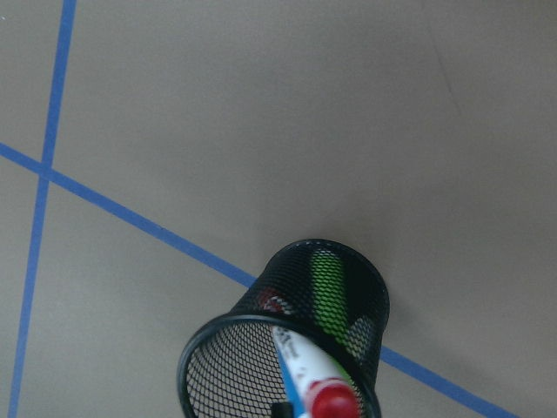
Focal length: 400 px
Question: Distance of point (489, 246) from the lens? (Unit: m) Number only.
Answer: 0.214

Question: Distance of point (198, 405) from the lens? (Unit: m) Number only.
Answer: 0.189

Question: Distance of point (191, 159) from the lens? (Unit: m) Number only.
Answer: 0.257

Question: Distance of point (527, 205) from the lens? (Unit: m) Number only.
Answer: 0.203

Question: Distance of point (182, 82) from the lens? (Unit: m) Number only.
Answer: 0.245

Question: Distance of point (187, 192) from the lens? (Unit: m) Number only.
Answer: 0.265

